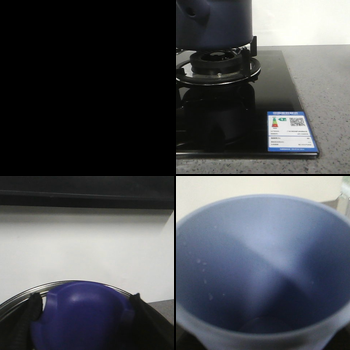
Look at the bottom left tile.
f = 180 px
<question>How far is the rounded blue knob at (x=80, y=313) from where the picture was taken?</question>
<answer>4.4 inches.</answer>
<question>what is distance of the surface at (x=17, y=264) to the camera</question>
<answer>15.1 inches.</answer>
<question>The surface at (x=153, y=332) and the surface at (x=152, y=231): which of them is farther from the lens?</question>
<answer>The surface at (x=152, y=231).</answer>
<question>What's farther from the viewpoint: the surface at (x=108, y=206) or the surface at (x=48, y=324)?</question>
<answer>The surface at (x=108, y=206).</answer>
<question>Relative to the camera, is the surface at (x=23, y=226) farther off than the surface at (x=124, y=300)? (Y/N)</question>
<answer>Y.</answer>
